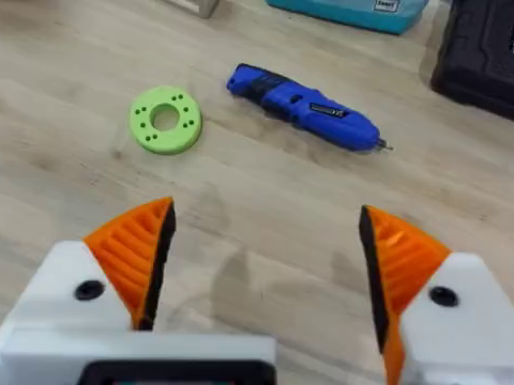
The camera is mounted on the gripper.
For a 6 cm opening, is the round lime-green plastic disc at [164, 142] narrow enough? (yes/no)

No

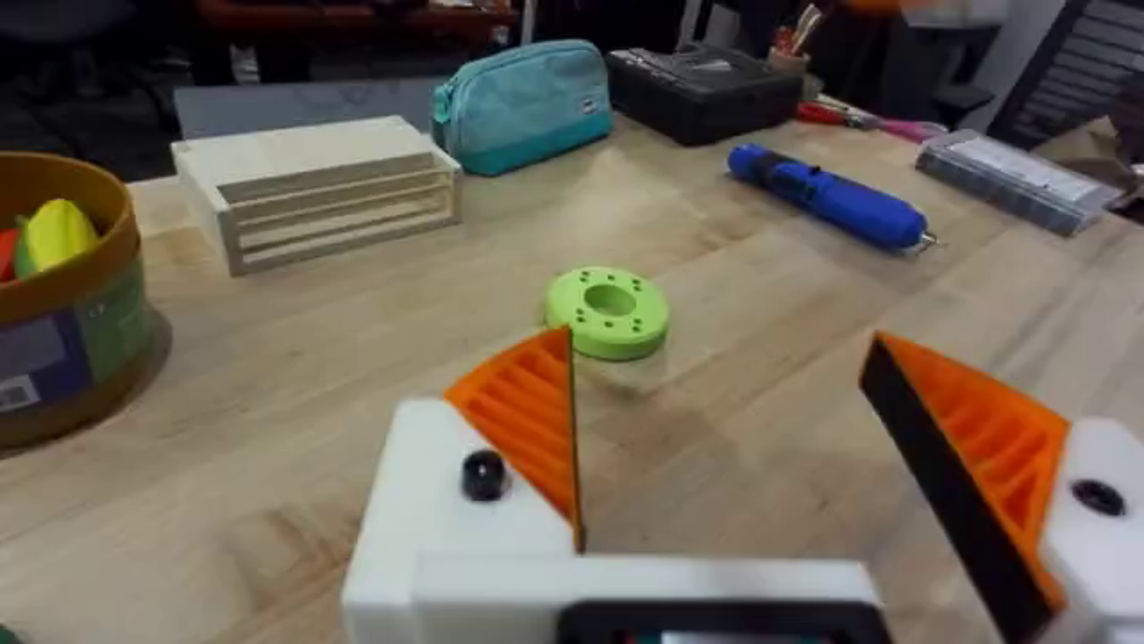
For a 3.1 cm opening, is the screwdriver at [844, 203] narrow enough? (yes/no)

No

